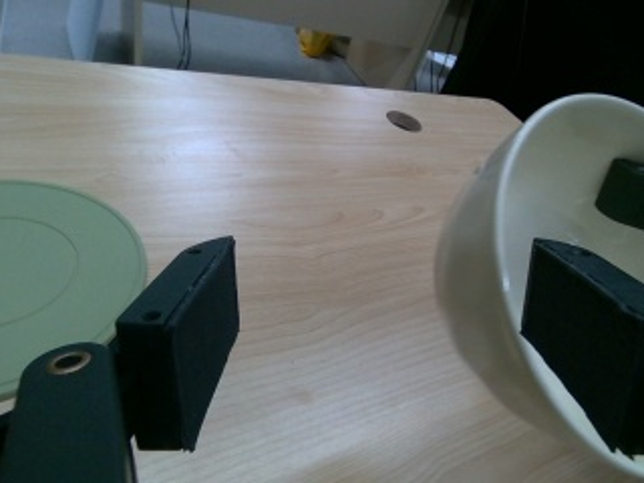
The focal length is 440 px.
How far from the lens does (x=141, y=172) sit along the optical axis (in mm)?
351

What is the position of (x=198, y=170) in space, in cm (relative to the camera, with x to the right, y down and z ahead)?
(-10.3, -6.0, 37.2)

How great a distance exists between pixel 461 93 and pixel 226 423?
1.55 metres

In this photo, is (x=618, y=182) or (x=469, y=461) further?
(x=469, y=461)

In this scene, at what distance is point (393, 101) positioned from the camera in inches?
23.35

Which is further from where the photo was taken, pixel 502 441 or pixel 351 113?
pixel 351 113

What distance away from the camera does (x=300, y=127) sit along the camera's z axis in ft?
1.54

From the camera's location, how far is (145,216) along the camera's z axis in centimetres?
31.9

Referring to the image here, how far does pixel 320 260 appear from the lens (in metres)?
0.34

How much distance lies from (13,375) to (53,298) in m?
0.05

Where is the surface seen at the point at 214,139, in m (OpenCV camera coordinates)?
(-0.099, -0.094, 0.410)

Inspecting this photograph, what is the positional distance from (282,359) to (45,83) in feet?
1.10

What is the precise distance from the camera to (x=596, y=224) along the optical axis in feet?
0.58

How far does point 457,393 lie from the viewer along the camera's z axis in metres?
0.28

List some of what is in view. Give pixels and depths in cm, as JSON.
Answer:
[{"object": "bowl", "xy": [522, 202], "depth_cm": 17.4}]

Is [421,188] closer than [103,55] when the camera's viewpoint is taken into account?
Yes

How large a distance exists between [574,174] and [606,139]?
17 mm

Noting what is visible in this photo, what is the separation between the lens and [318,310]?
30.0cm
